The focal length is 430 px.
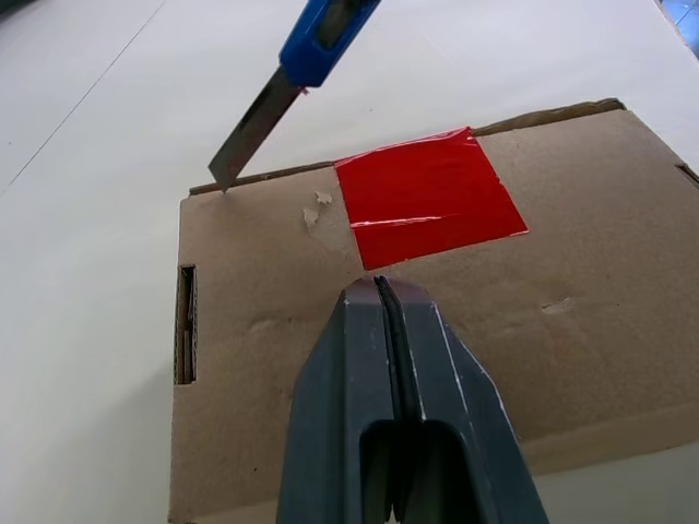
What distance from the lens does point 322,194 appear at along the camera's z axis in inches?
5.14

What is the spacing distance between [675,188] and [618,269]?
1.39 inches

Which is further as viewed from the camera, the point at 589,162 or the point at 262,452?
the point at 589,162

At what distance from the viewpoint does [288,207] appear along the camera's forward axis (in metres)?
0.130

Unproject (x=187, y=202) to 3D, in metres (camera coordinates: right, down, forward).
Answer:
(-0.052, -0.020, 0.138)

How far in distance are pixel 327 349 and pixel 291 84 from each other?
86mm

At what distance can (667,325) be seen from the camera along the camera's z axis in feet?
0.301

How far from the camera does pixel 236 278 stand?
0.379 ft

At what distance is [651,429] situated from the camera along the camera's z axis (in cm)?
8.3

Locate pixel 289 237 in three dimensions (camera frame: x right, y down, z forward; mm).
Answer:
(-17, -7, 123)

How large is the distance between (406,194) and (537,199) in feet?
0.120

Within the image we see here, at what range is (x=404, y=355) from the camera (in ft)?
0.211

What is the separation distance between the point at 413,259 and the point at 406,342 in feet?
0.161

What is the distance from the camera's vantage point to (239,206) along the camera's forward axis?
0.437 feet

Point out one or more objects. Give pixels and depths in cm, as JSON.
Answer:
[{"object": "red tape", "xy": [428, 197], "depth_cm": 12.5}]

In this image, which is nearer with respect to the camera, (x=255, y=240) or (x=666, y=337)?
(x=666, y=337)

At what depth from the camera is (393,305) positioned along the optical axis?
0.079 m

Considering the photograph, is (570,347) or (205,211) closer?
(570,347)
